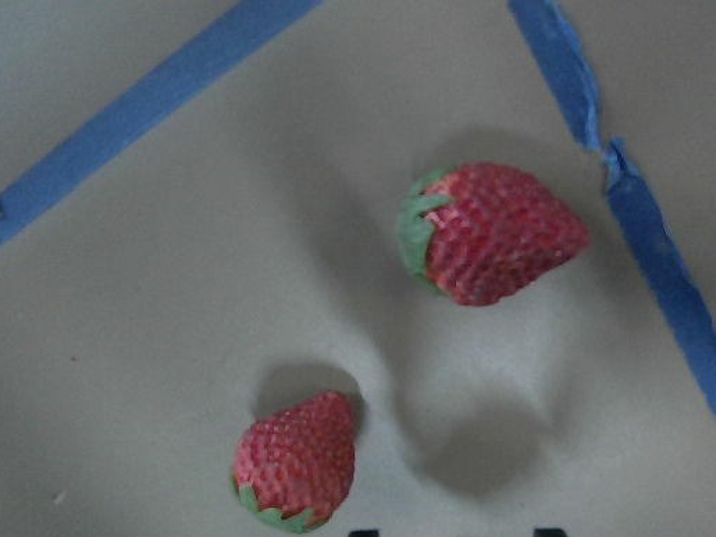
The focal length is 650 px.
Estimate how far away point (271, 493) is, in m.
0.157
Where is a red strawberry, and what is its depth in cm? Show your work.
Location: (480, 228)
Edge pixels: (408, 271), (545, 189)
Apparent span = sqrt((545 - 408)^2 + (271 - 189)^2) = 160 px
Physical span ≈ 3.3 cm
Depth = focal length * physical span / apparent span = 650 * 3.3 / 160 = 13.4 cm
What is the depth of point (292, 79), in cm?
14.7
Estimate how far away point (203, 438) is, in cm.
18.7
